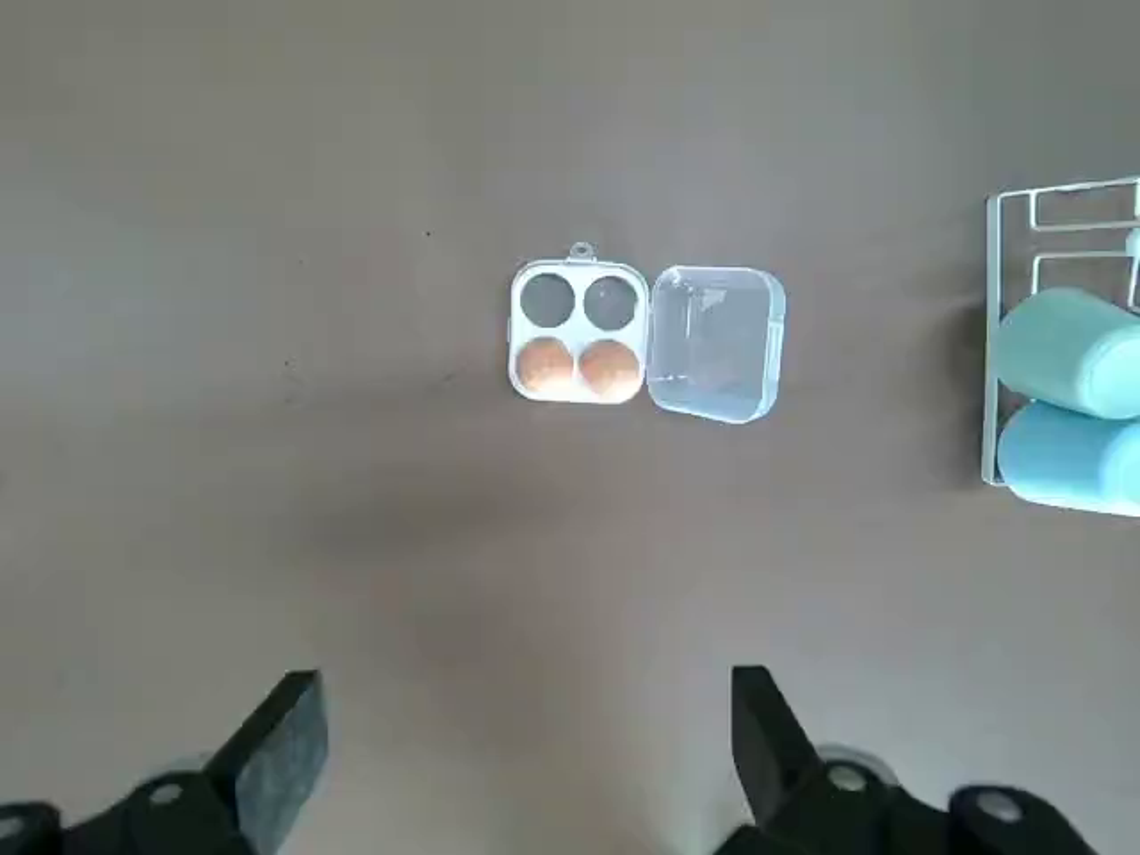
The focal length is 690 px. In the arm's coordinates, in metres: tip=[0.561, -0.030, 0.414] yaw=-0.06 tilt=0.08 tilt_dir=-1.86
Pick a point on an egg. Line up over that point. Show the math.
Egg: at (611, 369)
Going straight down, the gripper lands at: (571, 404)
Offset right in the image ≈ 0.030 m
Offset up in the image ≈ 0.032 m
Image right, in the arm's axes = (cos(yaw), sin(yaw)) = (cos(-0.06), sin(-0.06)) = (0.998, -0.060)
Image up, in the arm's axes = (-sin(yaw), cos(yaw)) = (0.060, 0.998)
Move = offset right * image right + offset up * image up = 0.030 * (0.998, -0.060) + 0.032 * (0.060, 0.998) = (0.032, 0.030) m
Target = tip + move = (0.561, -0.030) + (0.032, 0.030) = (0.593, 0.000) m
Length of the move = sqrt(0.032^2 + 0.030^2) = 0.044 m
Lined up before the move (within 0.02 m)? 0.044 >= 0.02, so no
